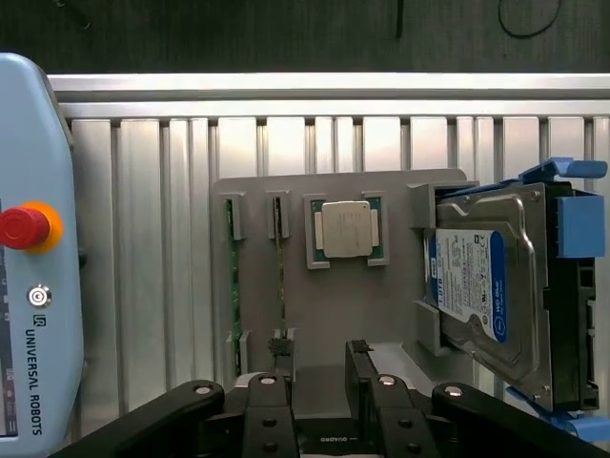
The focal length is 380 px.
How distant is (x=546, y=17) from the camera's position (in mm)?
1201

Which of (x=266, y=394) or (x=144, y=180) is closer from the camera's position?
(x=266, y=394)

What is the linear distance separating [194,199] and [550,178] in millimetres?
246

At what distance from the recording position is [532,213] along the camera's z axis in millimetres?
167

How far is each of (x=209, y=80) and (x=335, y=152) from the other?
0.393 ft

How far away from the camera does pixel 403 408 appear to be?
0.296ft

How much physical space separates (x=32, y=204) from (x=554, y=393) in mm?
329

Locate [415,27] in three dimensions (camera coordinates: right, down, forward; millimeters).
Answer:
(350, -650, 1173)

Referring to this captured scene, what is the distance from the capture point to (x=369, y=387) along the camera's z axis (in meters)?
0.105

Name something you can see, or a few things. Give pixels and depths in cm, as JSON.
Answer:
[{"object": "silver CPU chip", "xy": [346, 230], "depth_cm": 29.1}, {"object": "grey holder", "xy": [380, 316], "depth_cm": 30.8}, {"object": "teach pendant", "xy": [30, 287], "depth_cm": 26.9}, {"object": "blue-labelled hard drive", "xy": [476, 287], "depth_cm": 21.9}]

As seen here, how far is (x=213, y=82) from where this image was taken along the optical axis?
0.307 metres

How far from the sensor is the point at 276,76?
31.0cm

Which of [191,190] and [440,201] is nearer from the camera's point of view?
[440,201]

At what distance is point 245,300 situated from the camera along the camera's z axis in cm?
30.3

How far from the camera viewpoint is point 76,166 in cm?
30.4

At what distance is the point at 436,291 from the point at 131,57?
120.2 cm

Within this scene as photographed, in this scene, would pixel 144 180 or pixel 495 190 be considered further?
pixel 144 180

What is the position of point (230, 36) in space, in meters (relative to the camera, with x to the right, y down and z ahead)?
(-0.227, -0.603, 1.144)
